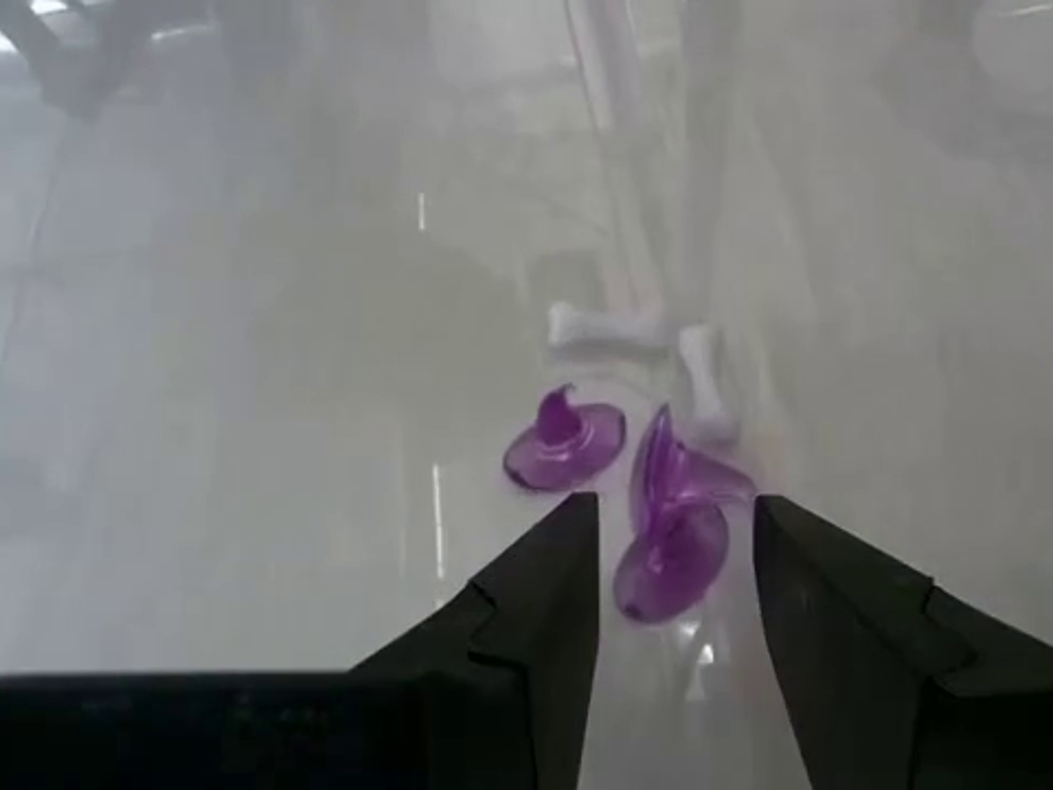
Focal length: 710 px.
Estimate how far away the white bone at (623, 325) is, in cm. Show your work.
Actual size ≈ 2.4 cm
Endpoints: (549, 324), (665, 327)
Size in the image = √((665 − 549)² + (327 − 324)²) = 116 px
Depth = focal length × actual size ÷ size in the image = 710 × 2.4 ÷ 116 = 14.7 cm
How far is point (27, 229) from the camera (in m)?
0.17
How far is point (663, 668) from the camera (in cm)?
11.7
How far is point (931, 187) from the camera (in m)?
0.16
